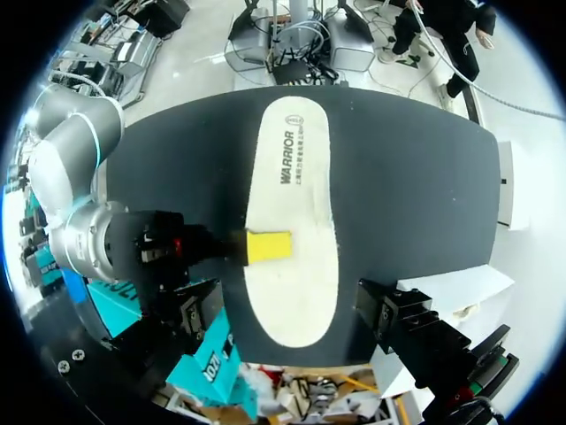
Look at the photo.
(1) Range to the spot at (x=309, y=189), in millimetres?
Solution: 160
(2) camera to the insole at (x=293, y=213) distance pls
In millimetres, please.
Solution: 159
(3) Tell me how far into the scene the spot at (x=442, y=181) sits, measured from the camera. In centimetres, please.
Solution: 29.2
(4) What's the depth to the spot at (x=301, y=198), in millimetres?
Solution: 160
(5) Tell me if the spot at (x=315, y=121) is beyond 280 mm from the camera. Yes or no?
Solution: no
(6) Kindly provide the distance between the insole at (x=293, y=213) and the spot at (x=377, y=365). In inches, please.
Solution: 19.2
